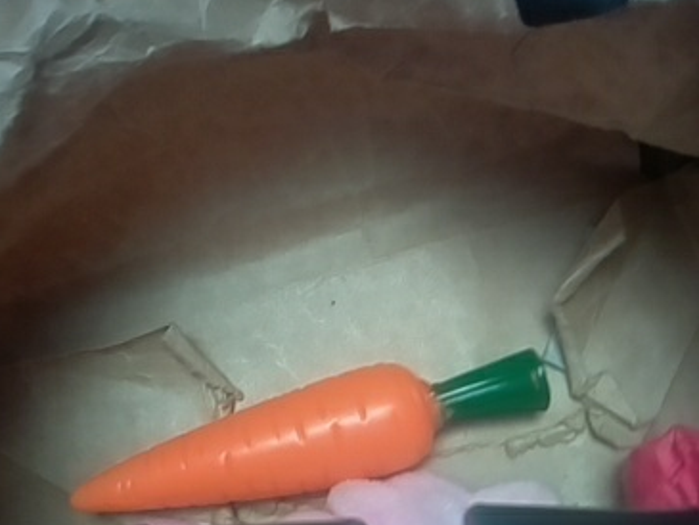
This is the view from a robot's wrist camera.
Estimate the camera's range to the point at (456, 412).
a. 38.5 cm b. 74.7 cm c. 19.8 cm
c
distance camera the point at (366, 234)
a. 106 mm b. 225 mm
b
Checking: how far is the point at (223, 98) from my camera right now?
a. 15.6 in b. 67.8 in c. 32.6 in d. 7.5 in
d
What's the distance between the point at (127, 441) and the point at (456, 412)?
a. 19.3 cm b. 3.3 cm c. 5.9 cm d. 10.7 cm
d
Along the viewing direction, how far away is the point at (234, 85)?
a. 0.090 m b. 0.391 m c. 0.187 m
c
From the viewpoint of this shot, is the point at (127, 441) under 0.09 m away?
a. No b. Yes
a
